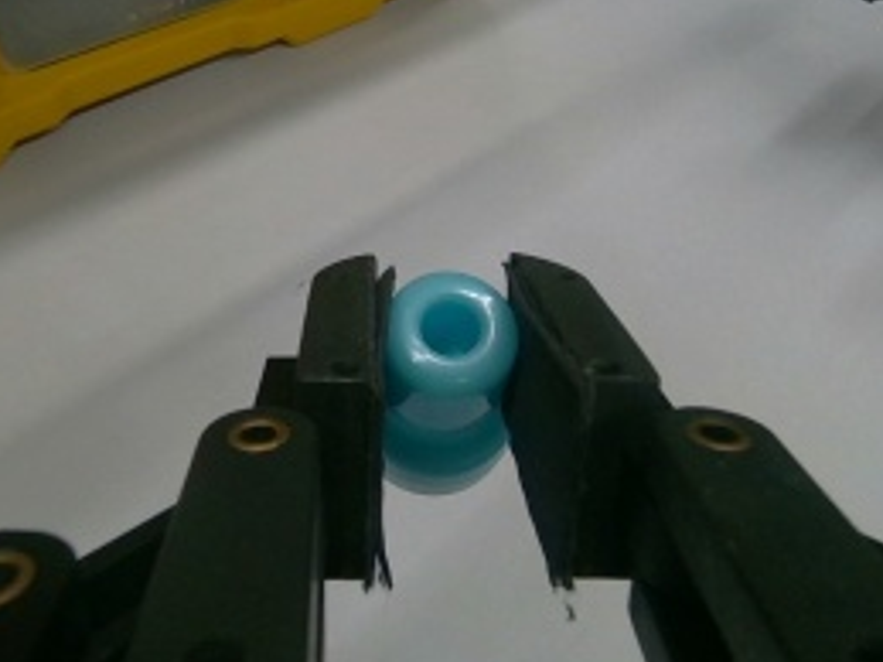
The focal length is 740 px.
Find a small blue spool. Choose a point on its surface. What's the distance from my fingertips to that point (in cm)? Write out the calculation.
Where the fingertips would meet: pixel (432, 319), depth: about 11.2 cm
Small blue spool: pixel (451, 319), depth: about 9.8 cm
Ahead = object depth - fingertip depth = 9.8 - 11.2 = -1.4 cm
Right of the fingertips: about 0.1 cm
Down from the fingertips: about -0.1 cm
Distance = sqrt(ahead^2 + right^2 + down^2) = sqrt((-1.4)^2 + 0.1^2 + (-0.1)^2) = 1.4 cm
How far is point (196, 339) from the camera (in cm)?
23.8
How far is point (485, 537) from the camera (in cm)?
21.1
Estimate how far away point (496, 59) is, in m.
0.359
